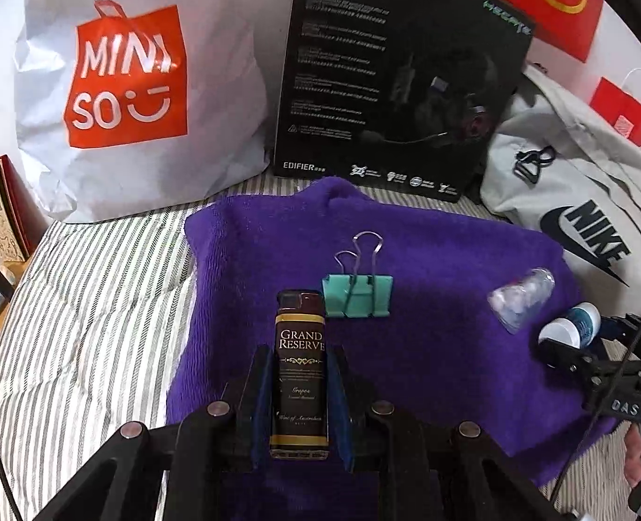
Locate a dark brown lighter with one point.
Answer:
(301, 367)

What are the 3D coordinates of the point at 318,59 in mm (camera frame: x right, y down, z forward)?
(1, -153, 181)

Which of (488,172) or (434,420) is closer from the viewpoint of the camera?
(434,420)

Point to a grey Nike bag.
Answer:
(584, 208)

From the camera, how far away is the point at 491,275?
22.2cm

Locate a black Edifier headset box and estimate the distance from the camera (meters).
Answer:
(397, 77), 0.193 meters

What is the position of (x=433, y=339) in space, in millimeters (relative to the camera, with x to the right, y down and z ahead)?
(75, 51, 176)

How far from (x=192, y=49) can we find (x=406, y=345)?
0.685ft

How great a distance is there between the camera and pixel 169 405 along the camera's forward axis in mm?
99

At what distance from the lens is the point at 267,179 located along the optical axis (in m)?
0.262

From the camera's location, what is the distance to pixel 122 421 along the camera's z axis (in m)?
0.112

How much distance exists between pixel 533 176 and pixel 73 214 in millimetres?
442

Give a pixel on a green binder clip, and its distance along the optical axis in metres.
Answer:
(357, 295), 0.172 metres

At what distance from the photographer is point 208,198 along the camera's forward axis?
233 millimetres

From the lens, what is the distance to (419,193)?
11.36 inches

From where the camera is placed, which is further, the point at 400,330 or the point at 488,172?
the point at 488,172

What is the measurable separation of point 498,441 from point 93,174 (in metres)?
0.327

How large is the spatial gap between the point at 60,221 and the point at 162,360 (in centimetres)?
18.0

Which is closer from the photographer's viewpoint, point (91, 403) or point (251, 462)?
point (251, 462)

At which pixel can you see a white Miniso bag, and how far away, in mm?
[134, 81], 107 mm

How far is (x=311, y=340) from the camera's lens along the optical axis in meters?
0.112

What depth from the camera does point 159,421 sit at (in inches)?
4.68

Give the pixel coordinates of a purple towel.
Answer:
(444, 358)
